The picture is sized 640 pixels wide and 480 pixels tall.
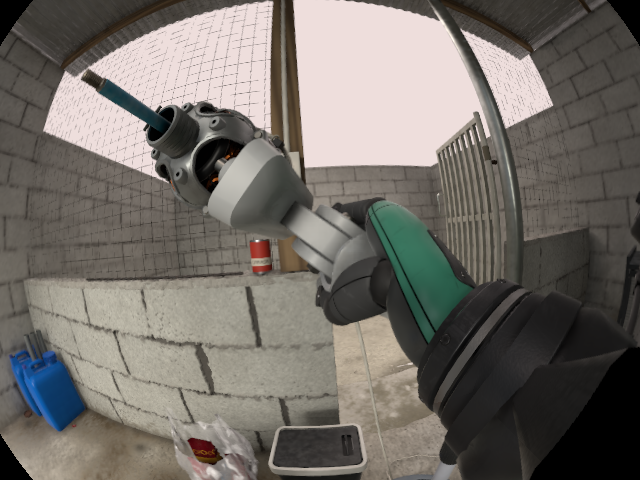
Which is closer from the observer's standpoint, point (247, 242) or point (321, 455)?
point (321, 455)

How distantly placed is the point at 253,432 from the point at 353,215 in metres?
0.988

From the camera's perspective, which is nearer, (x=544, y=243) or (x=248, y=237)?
(x=544, y=243)

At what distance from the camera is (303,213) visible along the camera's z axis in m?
0.141

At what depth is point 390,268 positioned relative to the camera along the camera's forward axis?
9.5 centimetres

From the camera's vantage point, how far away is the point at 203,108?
0.476 feet

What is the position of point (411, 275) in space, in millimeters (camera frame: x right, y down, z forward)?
(36, 14, 82)

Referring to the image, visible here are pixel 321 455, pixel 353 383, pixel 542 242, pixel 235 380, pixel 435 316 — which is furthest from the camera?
pixel 353 383

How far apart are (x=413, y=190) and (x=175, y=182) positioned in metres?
3.609

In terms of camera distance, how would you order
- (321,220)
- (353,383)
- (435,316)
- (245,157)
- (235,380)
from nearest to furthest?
(435,316)
(245,157)
(321,220)
(235,380)
(353,383)

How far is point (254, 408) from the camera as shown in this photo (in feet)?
2.144

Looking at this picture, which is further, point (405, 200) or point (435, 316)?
point (405, 200)

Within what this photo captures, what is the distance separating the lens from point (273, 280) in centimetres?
65.3

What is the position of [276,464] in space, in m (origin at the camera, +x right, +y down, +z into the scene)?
(-0.111, 0.570, 0.362)

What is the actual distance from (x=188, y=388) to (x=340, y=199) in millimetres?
2917

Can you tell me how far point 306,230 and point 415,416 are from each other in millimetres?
1331

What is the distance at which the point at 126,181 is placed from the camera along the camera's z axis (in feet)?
5.919

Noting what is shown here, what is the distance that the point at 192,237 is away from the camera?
3006 mm

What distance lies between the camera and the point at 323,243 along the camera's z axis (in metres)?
0.137

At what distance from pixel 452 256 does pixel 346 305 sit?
2.23 inches

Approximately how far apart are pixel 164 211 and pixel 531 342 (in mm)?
3499

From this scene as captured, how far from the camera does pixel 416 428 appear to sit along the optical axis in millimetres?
717

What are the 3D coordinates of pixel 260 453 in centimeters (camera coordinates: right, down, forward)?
(-26.1, 93.6, 64.8)
